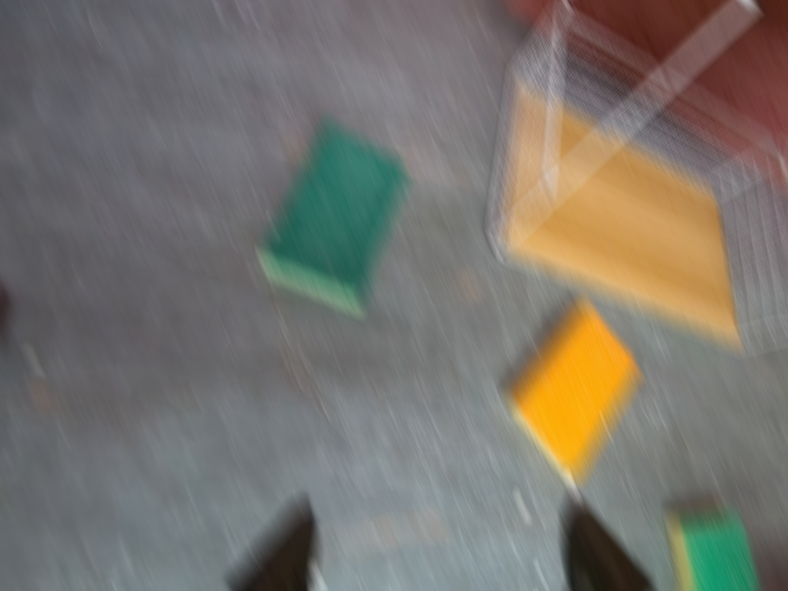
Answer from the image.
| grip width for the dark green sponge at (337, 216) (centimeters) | 6.7 |
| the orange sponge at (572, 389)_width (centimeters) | 7.6 |
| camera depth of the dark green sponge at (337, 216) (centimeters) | 27.4 |
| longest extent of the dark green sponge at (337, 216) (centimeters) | 11.7 |
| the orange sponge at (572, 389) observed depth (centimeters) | 30.6 |
